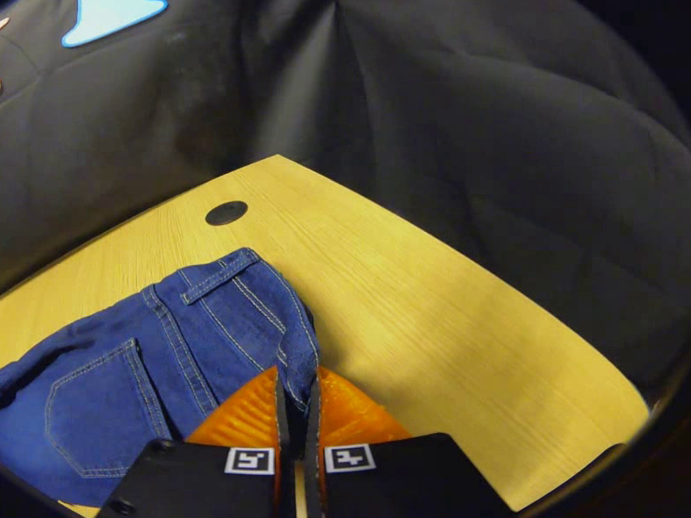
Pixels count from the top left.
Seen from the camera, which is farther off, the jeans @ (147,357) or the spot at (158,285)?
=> The spot at (158,285).
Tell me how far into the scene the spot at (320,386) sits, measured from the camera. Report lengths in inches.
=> Around 4.6 inches.
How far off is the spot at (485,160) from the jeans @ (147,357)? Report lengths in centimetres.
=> Around 59.8 centimetres.
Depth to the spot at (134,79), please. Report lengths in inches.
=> Around 8.6 inches.
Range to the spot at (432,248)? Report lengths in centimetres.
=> Around 23.9 centimetres.
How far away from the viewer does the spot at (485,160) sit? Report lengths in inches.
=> Around 18.1 inches.
